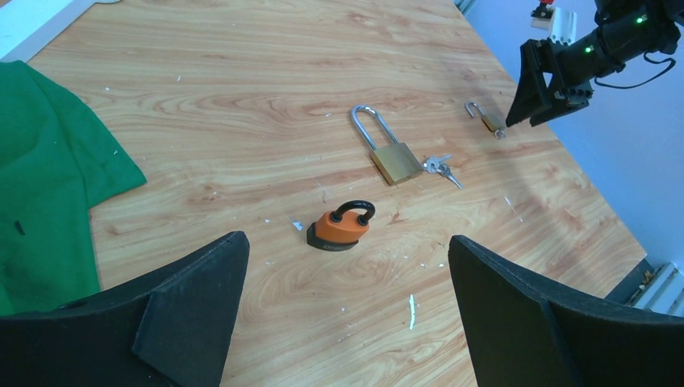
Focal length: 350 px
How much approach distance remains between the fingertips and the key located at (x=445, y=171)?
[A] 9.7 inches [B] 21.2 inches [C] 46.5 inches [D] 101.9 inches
A
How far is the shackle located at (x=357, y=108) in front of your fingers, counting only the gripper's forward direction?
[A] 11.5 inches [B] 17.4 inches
A
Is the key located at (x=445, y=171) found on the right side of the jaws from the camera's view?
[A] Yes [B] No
A
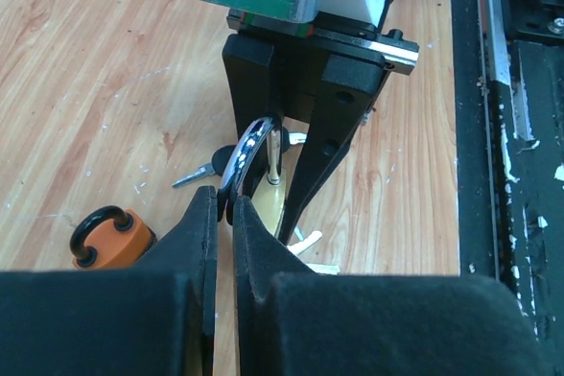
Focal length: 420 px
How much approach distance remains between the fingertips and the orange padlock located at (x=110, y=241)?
0.9 inches
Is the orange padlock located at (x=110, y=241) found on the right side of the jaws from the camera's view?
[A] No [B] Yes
A
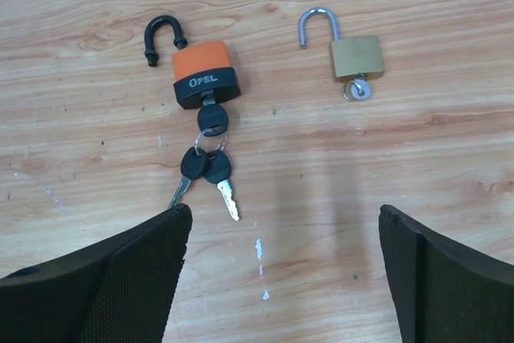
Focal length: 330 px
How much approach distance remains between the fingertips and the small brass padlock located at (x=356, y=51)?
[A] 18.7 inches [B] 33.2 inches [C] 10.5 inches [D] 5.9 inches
D
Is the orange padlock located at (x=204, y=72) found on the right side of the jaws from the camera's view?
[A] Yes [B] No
B
